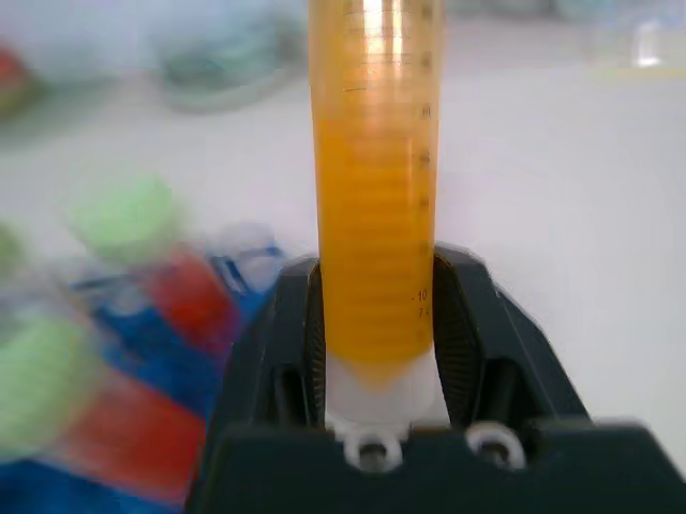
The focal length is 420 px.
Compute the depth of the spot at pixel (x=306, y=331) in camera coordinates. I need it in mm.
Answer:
roughly 70 mm
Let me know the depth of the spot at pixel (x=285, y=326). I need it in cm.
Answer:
roughly 7.0 cm
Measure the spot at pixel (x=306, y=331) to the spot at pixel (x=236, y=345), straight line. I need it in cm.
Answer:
roughly 1.1 cm
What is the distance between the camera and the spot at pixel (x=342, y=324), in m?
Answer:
roughly 0.090 m
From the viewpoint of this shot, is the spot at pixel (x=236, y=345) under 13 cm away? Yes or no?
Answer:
yes
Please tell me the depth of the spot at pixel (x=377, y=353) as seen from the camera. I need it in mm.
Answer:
roughly 90 mm
